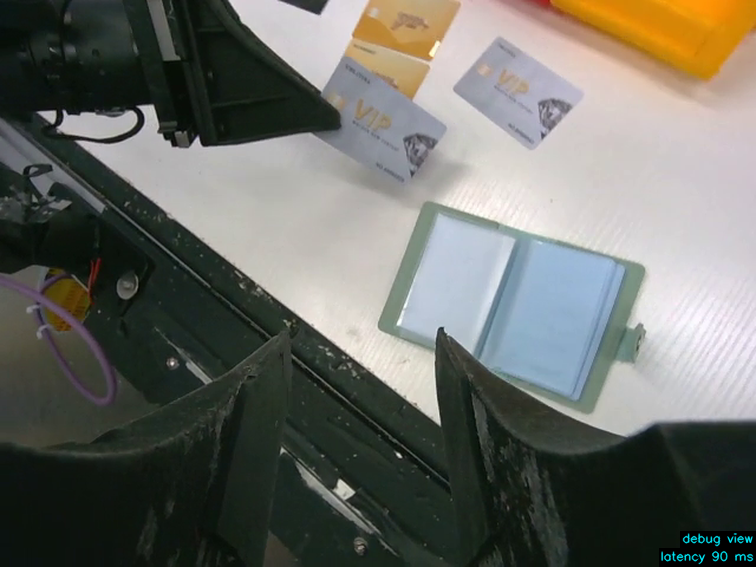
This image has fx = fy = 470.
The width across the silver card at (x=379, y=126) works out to 5.2 cm.
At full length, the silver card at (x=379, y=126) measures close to 7.9 cm.
